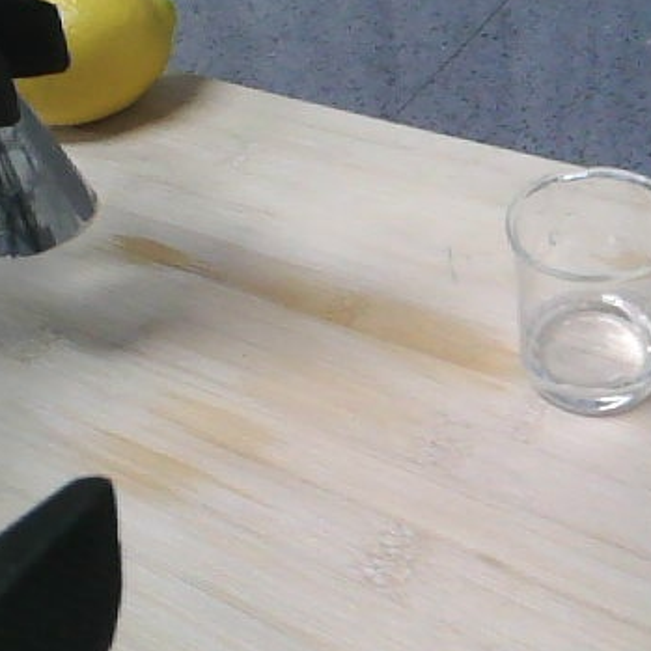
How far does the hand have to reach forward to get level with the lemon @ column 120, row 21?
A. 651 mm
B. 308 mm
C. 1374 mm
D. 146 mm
B. 308 mm
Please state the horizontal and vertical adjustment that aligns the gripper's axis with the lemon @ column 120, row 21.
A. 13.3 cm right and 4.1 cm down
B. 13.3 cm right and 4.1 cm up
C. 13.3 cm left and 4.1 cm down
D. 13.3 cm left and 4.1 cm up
D. 13.3 cm left and 4.1 cm up
